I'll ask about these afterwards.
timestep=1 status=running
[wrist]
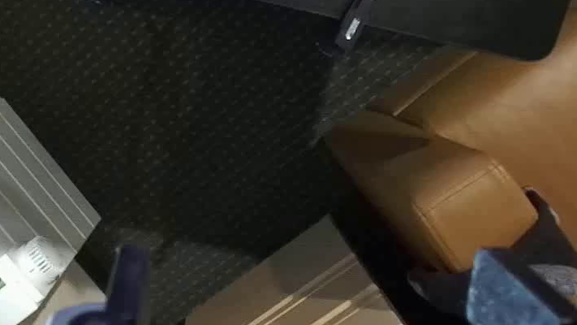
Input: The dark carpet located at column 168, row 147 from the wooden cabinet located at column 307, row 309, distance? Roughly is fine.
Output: 0.6 meters.
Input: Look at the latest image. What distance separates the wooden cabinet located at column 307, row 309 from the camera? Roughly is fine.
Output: 1.0 meters.
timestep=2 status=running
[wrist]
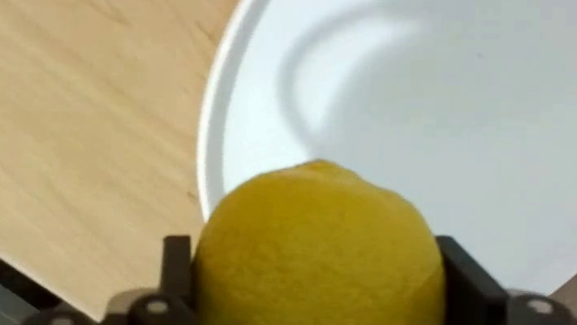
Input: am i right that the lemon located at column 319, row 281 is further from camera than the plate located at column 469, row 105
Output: Nope.
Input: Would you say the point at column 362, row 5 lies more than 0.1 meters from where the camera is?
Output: Yep.
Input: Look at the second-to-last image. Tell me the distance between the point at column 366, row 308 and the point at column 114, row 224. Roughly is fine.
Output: 0.7 meters.
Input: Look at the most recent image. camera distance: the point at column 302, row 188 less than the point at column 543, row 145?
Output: Yep.
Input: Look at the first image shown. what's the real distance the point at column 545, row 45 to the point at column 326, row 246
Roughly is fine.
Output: 0.5 meters.
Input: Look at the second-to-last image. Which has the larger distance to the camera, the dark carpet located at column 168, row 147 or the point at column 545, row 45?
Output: The dark carpet located at column 168, row 147.
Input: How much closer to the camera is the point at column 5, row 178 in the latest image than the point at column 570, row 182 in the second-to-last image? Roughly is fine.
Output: 0.8 meters.
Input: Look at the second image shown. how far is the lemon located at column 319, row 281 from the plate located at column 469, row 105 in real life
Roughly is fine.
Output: 0.2 meters.
